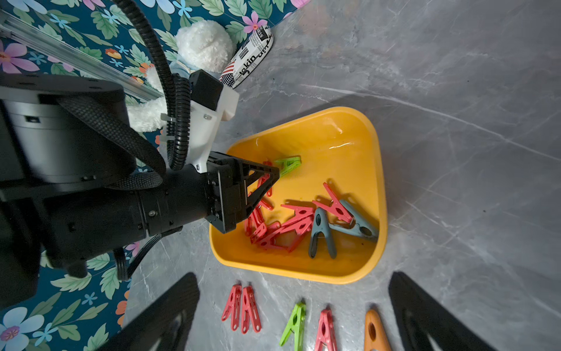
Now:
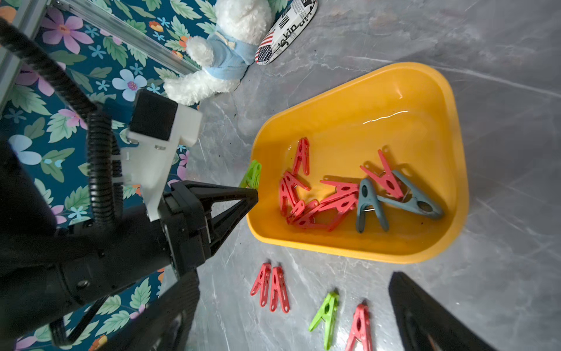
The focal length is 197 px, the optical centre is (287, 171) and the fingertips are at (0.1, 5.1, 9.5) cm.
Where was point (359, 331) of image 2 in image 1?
[324, 335]
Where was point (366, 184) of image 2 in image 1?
[320, 212]
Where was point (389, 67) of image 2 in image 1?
[330, 109]
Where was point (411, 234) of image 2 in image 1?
[354, 253]
